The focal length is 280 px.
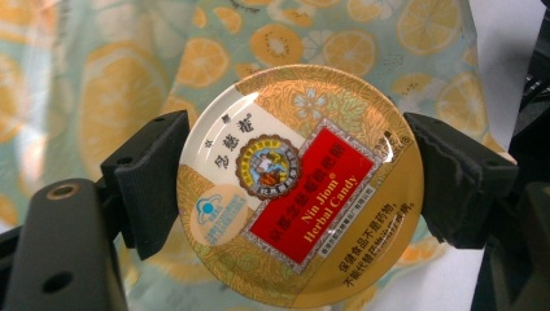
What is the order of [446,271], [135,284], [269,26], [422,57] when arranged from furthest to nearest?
[269,26], [422,57], [446,271], [135,284]

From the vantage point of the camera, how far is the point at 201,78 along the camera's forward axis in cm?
23.4

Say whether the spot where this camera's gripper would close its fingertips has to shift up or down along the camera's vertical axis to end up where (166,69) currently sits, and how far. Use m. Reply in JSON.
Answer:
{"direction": "up", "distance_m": 0.068}

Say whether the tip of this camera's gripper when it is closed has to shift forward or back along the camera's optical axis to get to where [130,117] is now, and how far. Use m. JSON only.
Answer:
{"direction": "forward", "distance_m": 0.110}

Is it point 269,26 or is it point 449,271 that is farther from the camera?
point 269,26

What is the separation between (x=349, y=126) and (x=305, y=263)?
0.126ft

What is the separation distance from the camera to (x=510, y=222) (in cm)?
6.1

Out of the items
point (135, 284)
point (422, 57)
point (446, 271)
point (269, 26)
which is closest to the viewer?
point (135, 284)

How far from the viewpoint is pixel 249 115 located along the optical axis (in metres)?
0.071

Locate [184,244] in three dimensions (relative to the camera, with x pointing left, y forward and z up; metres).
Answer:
(0.060, 0.187, -0.059)

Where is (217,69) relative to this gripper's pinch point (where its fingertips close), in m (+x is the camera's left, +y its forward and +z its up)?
(0.054, 0.131, 0.069)

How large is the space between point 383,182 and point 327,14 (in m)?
0.240

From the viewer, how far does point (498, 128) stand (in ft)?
0.815

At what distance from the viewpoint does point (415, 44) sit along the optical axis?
9.32 inches

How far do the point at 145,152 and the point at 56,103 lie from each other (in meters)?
0.198

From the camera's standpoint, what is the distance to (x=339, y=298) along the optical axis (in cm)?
7.8

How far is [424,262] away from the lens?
20.0 cm

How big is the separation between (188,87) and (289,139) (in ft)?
0.598

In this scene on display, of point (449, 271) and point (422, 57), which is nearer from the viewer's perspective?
point (449, 271)

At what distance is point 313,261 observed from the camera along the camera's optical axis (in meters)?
0.076

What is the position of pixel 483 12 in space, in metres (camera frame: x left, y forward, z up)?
(-0.218, 0.292, 0.150)

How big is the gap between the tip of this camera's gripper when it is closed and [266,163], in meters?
0.037

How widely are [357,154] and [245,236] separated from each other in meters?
0.036

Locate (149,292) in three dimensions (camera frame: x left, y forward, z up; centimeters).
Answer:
(8.0, 17.9, -8.7)

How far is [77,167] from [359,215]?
0.205 metres

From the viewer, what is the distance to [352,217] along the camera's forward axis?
7.5cm

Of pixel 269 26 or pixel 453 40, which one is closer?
pixel 453 40
